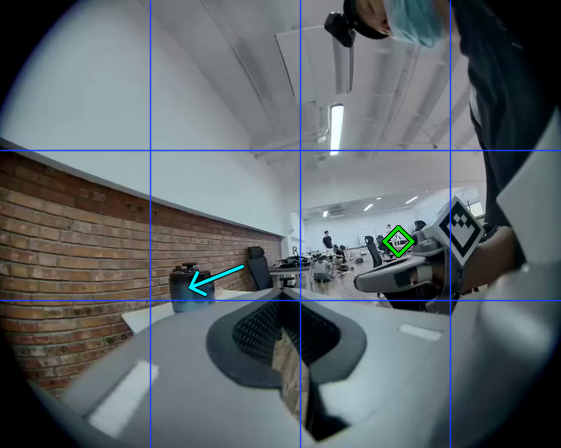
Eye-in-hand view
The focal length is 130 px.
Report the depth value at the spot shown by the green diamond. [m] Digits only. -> 3.30
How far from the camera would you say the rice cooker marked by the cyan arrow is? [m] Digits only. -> 0.56
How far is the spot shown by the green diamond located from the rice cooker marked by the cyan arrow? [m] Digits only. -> 5.01
